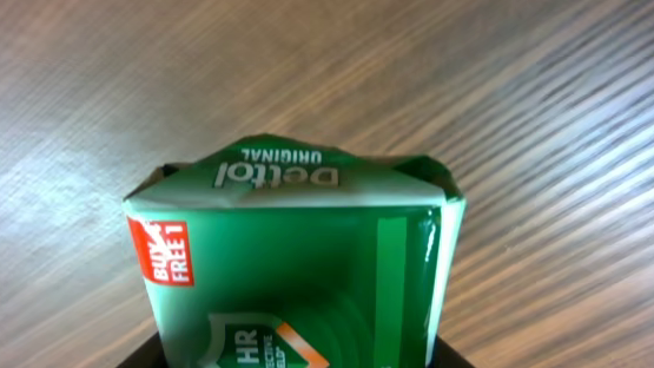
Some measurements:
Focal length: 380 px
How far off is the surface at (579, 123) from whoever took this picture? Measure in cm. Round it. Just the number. 15
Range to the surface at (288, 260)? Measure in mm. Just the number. 59
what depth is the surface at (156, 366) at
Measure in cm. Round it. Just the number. 6
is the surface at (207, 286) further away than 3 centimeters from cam Yes.
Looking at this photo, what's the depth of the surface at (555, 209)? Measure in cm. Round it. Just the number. 17
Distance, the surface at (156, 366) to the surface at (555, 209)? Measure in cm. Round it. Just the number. 16
